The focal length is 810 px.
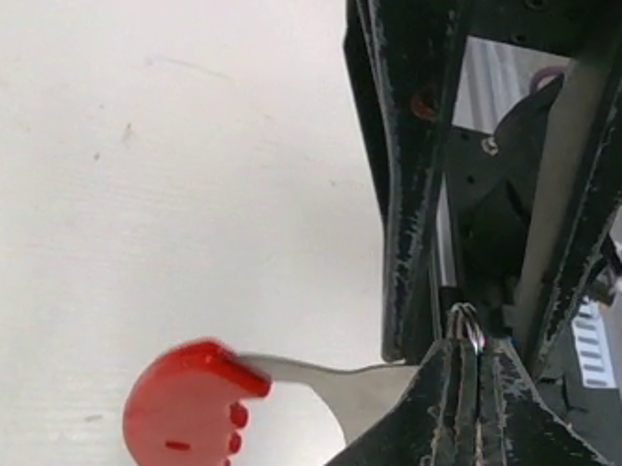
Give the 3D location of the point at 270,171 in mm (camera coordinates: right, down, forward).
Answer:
(-23, -39, 531)

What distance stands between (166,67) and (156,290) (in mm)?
161

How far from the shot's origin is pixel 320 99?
1.902ft

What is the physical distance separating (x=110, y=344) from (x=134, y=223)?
7.4 centimetres

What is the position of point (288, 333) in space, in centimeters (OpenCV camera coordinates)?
(-1.1, 5.8, 47.6)

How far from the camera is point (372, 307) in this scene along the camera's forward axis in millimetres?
503

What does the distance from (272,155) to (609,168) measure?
16.23 inches

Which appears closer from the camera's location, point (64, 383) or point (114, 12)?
point (64, 383)

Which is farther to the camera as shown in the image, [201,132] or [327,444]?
[201,132]

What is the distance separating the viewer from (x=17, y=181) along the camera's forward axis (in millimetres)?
475

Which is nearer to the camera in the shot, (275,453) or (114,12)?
(275,453)

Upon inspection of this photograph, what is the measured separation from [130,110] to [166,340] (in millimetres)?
153

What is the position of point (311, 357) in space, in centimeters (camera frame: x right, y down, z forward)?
(0.2, 7.1, 47.1)

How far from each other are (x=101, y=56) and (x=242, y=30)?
0.328 feet

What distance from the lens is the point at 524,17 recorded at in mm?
142

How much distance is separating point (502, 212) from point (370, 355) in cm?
12.9

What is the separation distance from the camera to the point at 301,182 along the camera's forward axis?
53.6 cm

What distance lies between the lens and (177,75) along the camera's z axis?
0.549 meters

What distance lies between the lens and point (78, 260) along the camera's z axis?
46.1 centimetres

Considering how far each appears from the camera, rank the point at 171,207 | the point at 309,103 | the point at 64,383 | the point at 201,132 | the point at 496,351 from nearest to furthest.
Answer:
the point at 496,351
the point at 64,383
the point at 171,207
the point at 201,132
the point at 309,103

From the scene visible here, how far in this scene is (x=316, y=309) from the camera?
48.9 cm

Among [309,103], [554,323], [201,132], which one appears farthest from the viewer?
[309,103]

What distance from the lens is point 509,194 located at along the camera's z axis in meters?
0.521
